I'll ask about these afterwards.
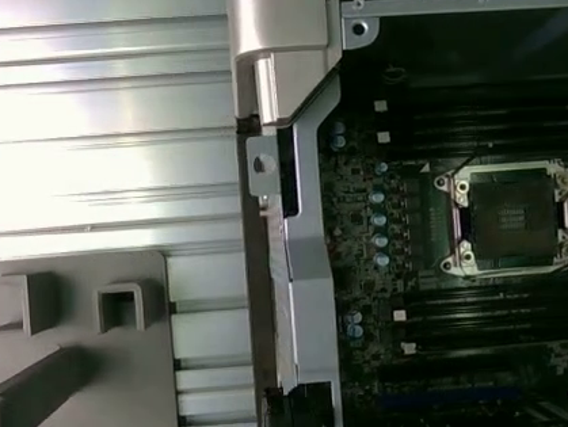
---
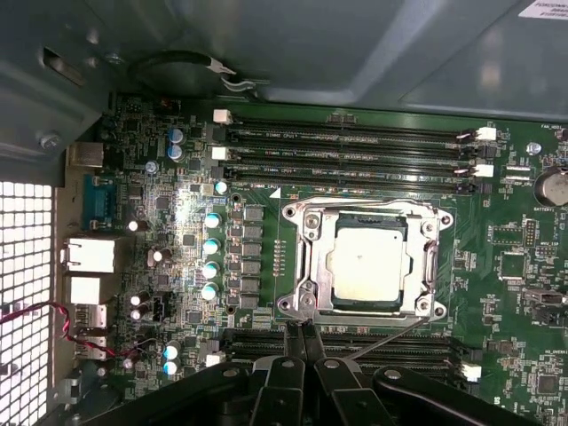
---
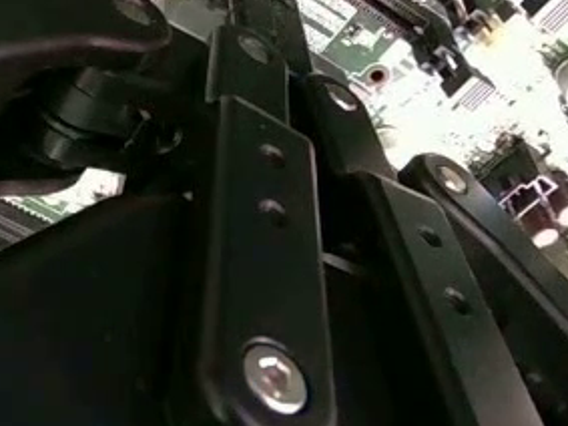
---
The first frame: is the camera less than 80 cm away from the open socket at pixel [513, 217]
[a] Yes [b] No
a
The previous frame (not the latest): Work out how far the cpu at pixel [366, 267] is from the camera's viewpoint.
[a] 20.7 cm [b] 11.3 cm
a
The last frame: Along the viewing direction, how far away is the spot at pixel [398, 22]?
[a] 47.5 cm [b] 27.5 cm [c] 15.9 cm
c
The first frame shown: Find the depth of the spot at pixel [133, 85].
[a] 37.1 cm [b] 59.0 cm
a
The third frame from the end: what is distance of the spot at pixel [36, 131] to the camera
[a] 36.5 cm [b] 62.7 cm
a
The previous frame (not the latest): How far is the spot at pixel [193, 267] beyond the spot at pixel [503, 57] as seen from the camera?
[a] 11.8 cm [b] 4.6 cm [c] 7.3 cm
c
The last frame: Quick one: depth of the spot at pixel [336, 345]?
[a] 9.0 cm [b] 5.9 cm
a
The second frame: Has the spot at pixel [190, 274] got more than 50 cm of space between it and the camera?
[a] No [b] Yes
a
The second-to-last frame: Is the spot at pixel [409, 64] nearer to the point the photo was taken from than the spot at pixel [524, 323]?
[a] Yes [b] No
a
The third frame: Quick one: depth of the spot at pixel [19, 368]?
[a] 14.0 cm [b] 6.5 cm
b
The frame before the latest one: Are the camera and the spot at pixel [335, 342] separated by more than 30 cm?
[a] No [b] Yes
a
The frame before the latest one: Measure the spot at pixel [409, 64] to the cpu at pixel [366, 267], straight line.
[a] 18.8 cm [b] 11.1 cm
b
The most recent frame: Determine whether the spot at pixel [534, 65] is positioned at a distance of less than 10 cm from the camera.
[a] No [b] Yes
a
